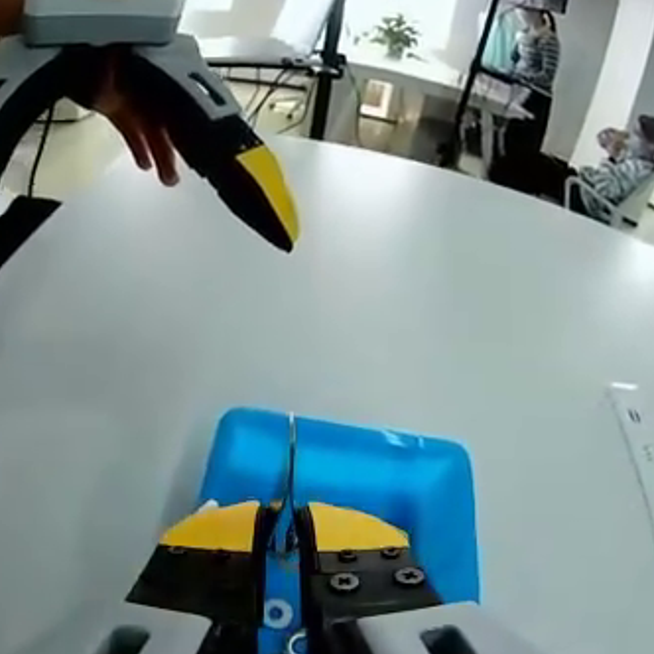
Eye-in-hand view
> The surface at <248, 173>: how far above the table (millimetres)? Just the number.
140
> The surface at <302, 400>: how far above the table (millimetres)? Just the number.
0
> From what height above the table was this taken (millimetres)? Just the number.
213
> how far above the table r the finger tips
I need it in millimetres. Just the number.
84
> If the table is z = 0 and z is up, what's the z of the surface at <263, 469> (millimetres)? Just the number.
16
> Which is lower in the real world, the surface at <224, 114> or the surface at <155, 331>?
surface at <155, 331>
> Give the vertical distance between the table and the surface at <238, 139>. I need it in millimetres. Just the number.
150
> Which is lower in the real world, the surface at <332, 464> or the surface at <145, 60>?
surface at <332, 464>
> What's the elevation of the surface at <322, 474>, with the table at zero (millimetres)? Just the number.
18
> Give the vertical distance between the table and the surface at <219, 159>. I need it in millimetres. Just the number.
143
